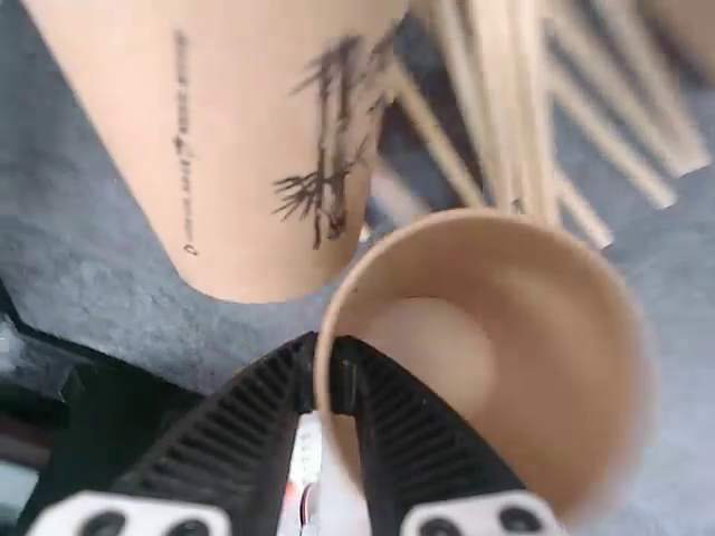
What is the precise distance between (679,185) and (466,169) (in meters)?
0.073

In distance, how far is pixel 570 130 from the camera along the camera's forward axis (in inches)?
6.31

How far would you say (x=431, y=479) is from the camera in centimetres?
8.5

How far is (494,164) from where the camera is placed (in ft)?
0.549

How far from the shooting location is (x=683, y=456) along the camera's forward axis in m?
0.271

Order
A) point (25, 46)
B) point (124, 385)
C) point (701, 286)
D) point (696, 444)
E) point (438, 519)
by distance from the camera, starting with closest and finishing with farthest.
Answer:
point (438, 519), point (25, 46), point (701, 286), point (124, 385), point (696, 444)

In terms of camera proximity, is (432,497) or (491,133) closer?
(432,497)

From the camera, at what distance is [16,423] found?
253mm

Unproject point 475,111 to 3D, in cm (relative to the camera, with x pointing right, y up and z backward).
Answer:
(3.8, 4.6, -15.6)

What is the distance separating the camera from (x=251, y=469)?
0.285ft

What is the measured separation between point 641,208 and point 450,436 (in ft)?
0.424

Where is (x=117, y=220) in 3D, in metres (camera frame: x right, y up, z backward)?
(-0.084, 0.015, -0.183)

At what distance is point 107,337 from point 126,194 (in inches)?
3.02

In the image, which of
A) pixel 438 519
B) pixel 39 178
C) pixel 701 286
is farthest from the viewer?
pixel 701 286

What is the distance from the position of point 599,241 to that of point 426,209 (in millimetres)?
65

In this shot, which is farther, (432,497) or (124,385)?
(124,385)

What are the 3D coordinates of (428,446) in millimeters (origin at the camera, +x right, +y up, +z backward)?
(14, -33, -91)

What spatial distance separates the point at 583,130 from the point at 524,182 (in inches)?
0.93

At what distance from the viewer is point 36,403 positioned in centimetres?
24.5

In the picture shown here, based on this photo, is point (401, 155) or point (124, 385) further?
point (124, 385)

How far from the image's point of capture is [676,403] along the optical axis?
0.244 metres

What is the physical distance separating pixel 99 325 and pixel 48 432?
0.089m

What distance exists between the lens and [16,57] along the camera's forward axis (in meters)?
0.147
